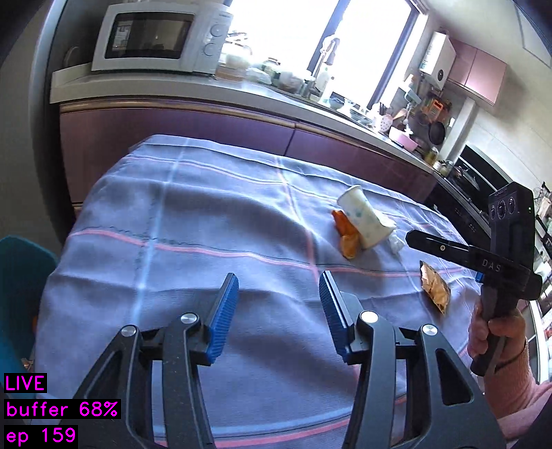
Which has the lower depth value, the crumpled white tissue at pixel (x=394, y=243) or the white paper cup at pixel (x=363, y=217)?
white paper cup
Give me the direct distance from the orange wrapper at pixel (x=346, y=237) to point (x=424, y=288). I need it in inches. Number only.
6.1
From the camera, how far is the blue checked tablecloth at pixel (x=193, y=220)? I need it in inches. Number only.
7.7
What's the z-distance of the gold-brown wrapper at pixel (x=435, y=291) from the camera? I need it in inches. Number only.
9.7
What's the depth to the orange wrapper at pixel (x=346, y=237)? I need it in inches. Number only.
10.1
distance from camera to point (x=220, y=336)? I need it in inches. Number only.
3.1
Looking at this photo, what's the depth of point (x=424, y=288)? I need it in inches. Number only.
9.9
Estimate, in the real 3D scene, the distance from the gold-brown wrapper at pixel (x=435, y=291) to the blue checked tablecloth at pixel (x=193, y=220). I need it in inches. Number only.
13.5
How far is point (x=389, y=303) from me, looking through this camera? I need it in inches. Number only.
8.4
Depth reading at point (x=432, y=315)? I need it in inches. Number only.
8.6
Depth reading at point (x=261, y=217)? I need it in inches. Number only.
9.0
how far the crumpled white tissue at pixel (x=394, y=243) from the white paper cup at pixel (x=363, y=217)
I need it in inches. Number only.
4.0
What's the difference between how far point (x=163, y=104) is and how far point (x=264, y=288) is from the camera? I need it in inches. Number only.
9.4
